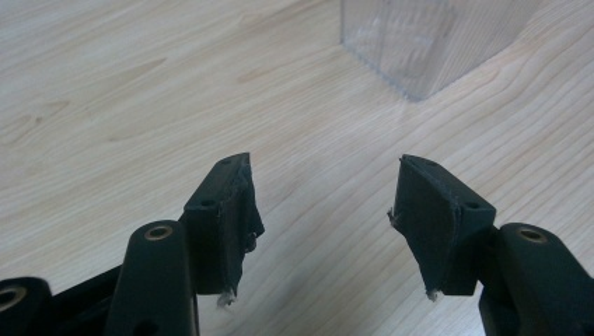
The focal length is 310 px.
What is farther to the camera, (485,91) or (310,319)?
(485,91)

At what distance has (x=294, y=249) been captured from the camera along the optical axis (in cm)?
15.2

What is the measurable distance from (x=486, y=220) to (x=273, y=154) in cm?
12.5

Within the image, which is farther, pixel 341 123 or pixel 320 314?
pixel 341 123

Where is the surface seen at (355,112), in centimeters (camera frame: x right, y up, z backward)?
(3.7, 3.5, -19.2)

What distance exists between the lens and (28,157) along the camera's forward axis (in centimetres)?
18.9

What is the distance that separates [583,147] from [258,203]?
0.185 meters

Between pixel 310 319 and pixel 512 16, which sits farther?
pixel 512 16

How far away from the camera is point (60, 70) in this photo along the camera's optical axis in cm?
22.6

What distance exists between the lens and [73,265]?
0.154 metres

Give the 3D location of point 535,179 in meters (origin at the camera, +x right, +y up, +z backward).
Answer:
(0.129, -0.006, -0.163)

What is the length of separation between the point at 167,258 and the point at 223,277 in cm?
1.9

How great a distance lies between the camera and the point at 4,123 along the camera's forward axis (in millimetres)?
203

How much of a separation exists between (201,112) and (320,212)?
0.338ft

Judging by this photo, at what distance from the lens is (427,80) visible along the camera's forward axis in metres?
0.175

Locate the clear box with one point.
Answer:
(426, 42)

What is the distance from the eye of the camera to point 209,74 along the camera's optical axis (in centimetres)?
21.6

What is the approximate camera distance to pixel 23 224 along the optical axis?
0.166 meters
